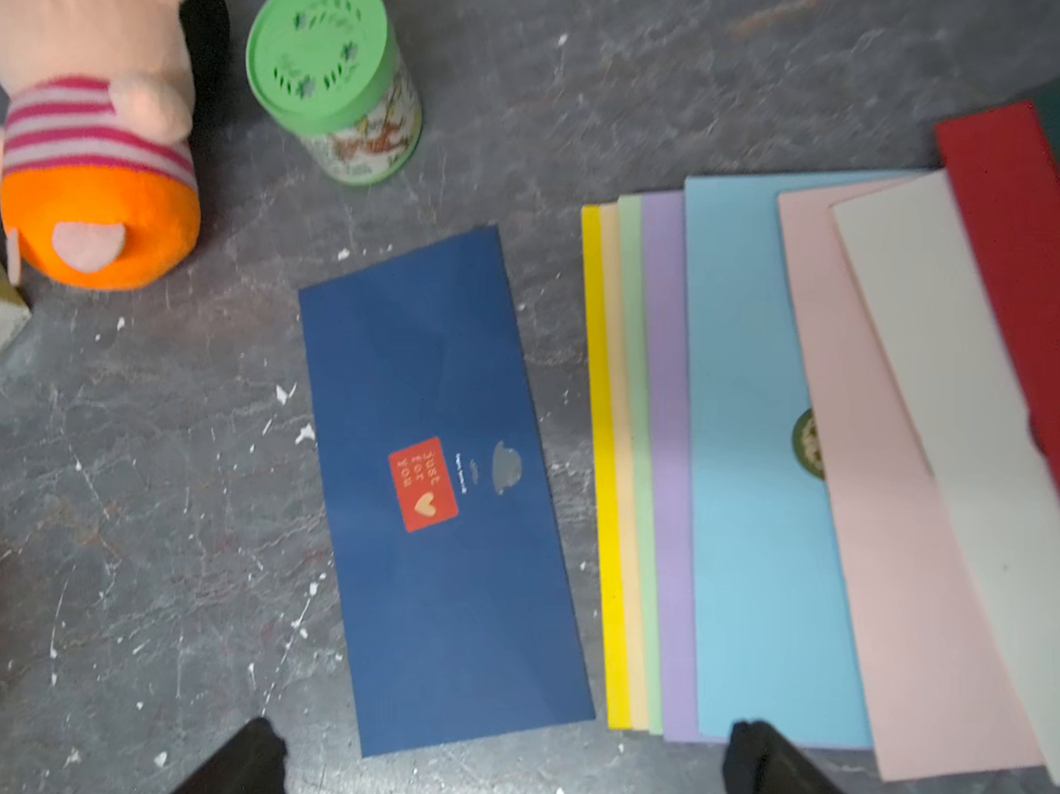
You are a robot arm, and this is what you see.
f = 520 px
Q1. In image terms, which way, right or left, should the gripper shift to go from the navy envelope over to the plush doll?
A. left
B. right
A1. A. left

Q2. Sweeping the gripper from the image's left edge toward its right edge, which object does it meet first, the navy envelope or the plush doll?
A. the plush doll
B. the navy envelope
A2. A. the plush doll

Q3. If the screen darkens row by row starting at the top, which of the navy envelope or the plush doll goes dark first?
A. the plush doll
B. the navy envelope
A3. A. the plush doll

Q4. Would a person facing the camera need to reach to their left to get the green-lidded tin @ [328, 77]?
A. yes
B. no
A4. B. no

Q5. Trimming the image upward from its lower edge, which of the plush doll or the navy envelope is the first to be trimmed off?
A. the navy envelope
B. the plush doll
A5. A. the navy envelope

